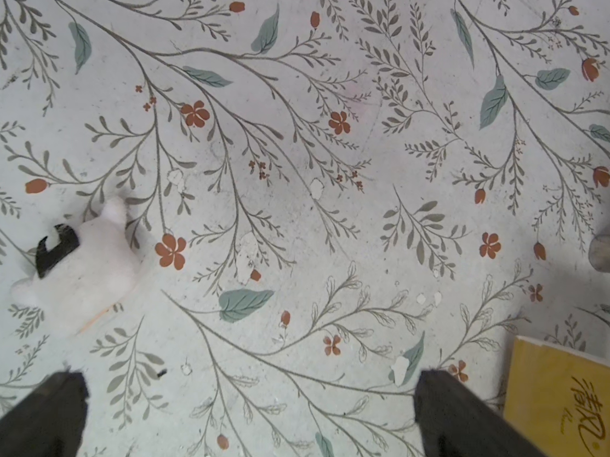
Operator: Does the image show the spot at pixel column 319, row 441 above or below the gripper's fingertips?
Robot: below
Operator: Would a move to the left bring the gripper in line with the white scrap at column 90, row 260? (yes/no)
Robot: yes
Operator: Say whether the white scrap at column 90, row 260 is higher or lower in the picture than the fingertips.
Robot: higher
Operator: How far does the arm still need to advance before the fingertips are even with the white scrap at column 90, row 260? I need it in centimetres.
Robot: 7.8 cm
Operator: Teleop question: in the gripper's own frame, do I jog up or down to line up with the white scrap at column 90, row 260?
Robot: down
